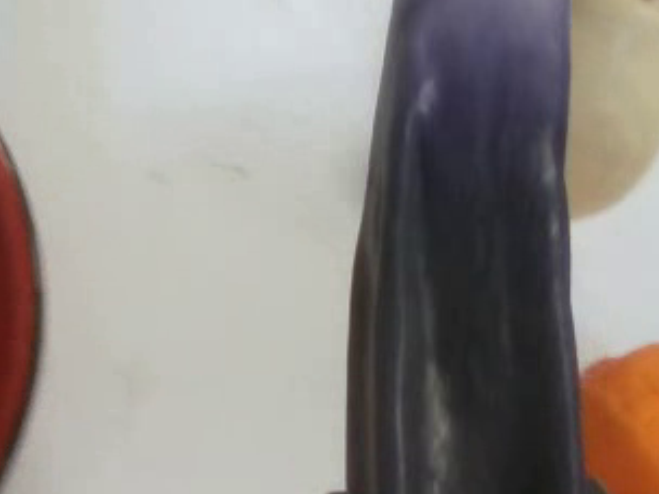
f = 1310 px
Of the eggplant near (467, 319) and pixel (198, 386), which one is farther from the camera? pixel (198, 386)
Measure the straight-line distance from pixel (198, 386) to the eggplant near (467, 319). about 21.9 cm
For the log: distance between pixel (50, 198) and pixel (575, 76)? about 16.0 cm
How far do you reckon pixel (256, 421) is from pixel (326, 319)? about 4.5 cm
